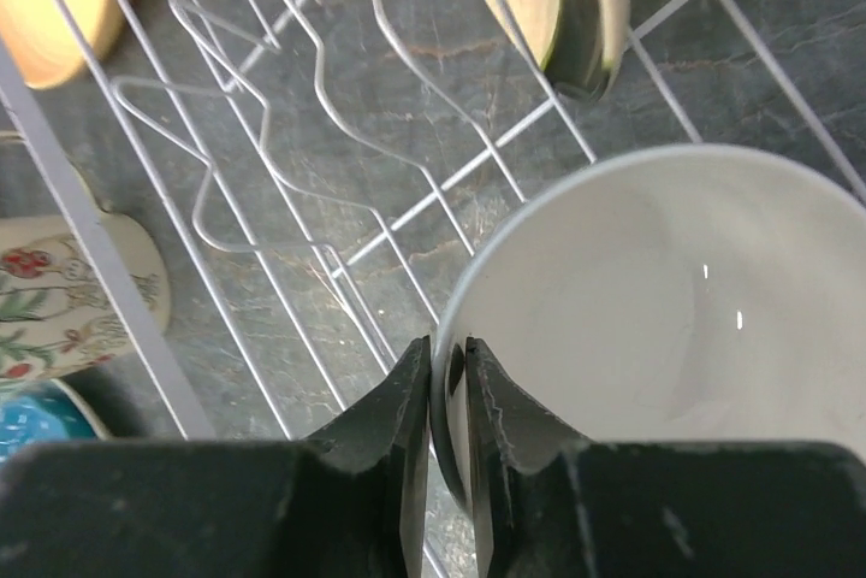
Prompt: Tool tip moves 2 inches along its heading. Still short of the beige mug at pixel (x=34, y=324) afterwards?
Response: Yes

Prompt: What lateral offset separates the beige mug at pixel (x=34, y=324) from the gripper's fingertips? A rough figure will do. Tell me briefly.
Response: Just about 9 inches left.

